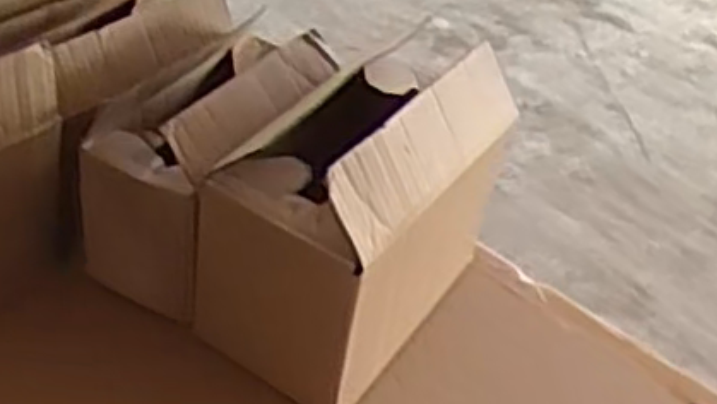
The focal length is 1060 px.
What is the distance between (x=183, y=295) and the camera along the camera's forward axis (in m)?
0.804

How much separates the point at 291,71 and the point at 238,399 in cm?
25.5

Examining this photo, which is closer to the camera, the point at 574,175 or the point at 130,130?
the point at 130,130

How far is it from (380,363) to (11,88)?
0.339m

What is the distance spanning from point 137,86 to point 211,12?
0.129 metres

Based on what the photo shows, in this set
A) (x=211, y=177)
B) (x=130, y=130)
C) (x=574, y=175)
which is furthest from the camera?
(x=574, y=175)

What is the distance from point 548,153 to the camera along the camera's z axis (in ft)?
7.888

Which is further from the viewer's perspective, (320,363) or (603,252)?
(603,252)

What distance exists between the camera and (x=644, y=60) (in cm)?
282.6

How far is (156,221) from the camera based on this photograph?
2.530ft

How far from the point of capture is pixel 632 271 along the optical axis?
2183 millimetres

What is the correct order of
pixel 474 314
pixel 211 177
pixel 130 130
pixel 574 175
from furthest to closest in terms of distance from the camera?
pixel 574 175 → pixel 474 314 → pixel 130 130 → pixel 211 177

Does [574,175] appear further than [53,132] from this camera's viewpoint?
Yes

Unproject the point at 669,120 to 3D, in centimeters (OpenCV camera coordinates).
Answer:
(72.9, -19.1, 253.1)

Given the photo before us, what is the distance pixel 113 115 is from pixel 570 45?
221.6cm

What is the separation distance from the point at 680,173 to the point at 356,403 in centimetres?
178.8

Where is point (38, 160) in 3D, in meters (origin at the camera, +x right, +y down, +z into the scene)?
(-0.228, -0.030, 0.740)

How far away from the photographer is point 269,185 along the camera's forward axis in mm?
721

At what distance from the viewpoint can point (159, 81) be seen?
2.630ft

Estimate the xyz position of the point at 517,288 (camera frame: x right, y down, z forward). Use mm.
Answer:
(135, 74, 915)

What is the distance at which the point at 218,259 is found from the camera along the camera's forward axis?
2.464 ft

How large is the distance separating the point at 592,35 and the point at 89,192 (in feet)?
7.551

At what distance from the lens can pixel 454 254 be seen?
34.48 inches
